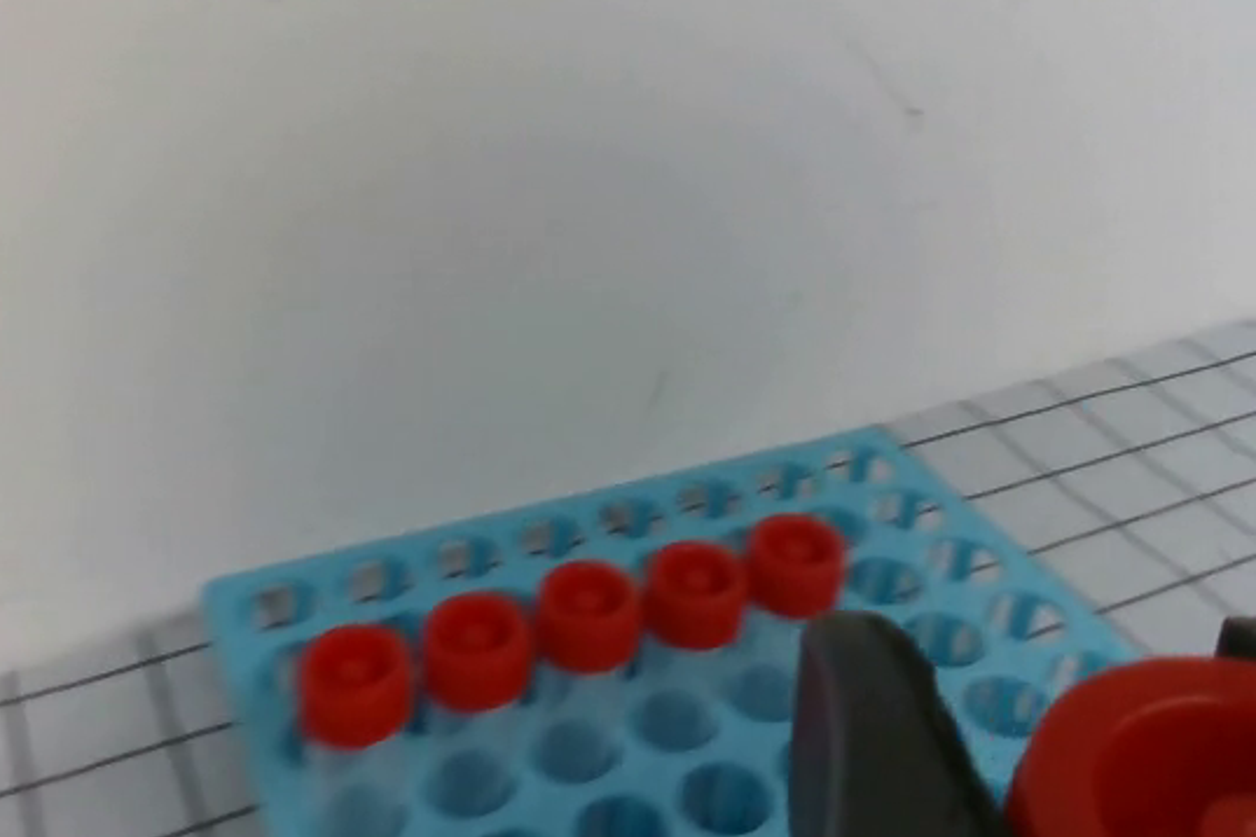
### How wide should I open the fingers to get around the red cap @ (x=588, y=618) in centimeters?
2.8

